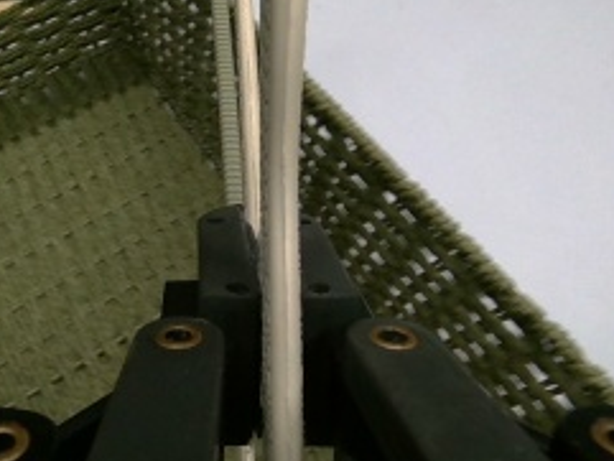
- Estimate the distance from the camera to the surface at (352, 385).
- 7.7 cm
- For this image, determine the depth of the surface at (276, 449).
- 7.2 cm
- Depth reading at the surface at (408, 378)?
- 7.1 cm
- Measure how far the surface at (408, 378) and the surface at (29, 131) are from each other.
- 32.3 cm
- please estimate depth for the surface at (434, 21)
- 44.2 cm
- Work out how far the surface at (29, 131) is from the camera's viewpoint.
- 32.4 cm
